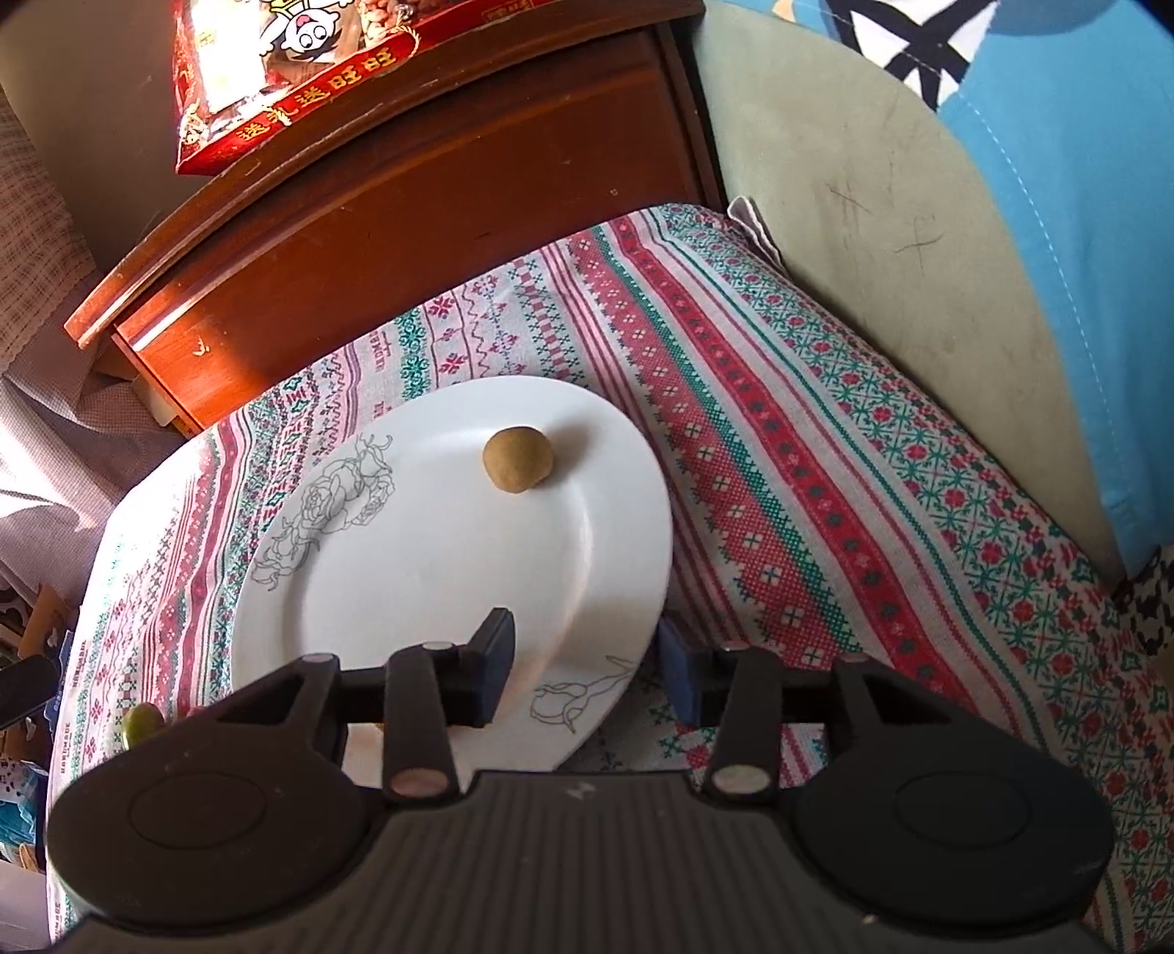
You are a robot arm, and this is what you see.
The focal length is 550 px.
Which side of the brown fruit at column 519, row 455 needs a block so the green fruit at column 144, row 720 can't slide sideways into it, right or left, from the camera's view?
(A) right
(B) left
(B) left
To push the green fruit at column 144, row 720 closer to the brown fruit at column 519, row 455, which way in the camera image should the gripper shove it, right or left?
(A) left
(B) right
(B) right
